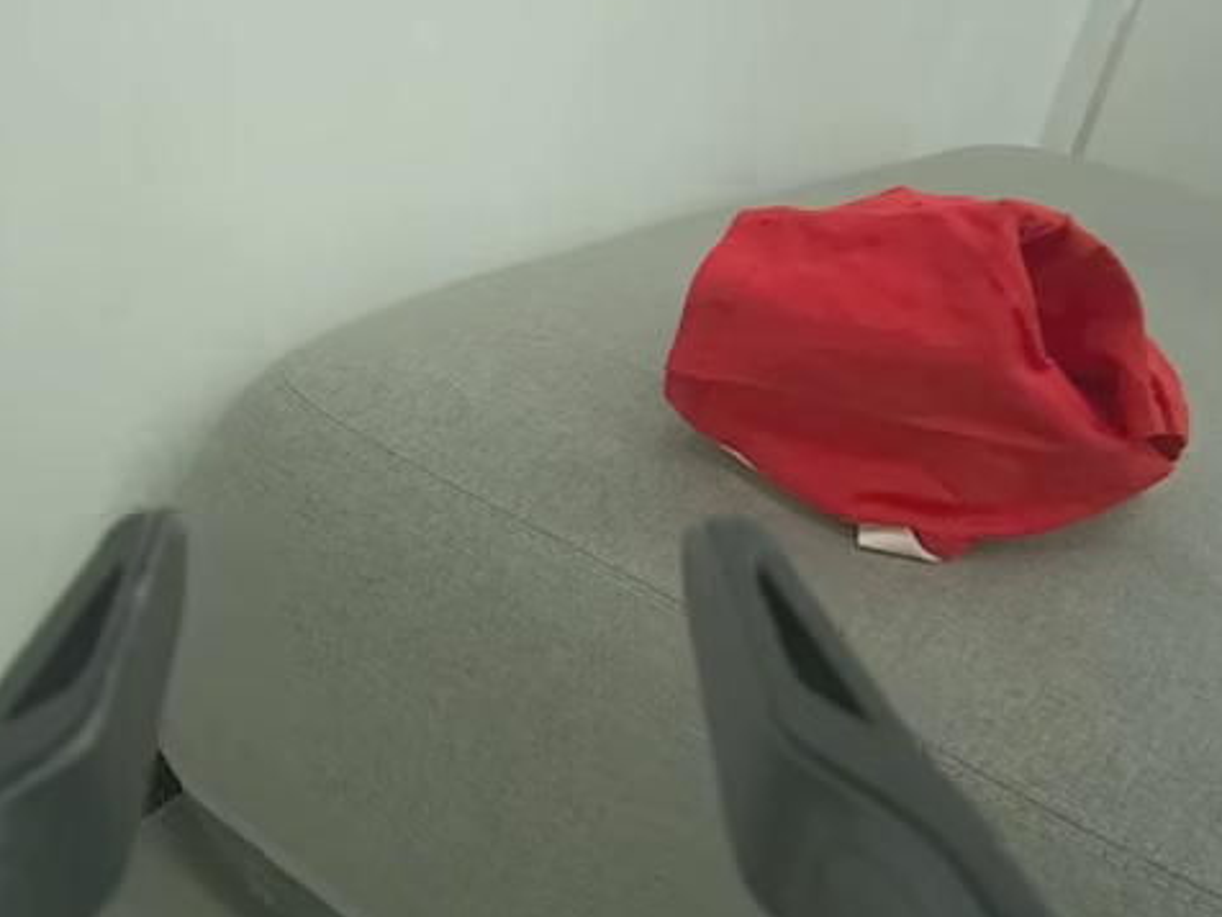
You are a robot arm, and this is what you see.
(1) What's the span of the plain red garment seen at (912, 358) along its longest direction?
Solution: approx. 184 millimetres
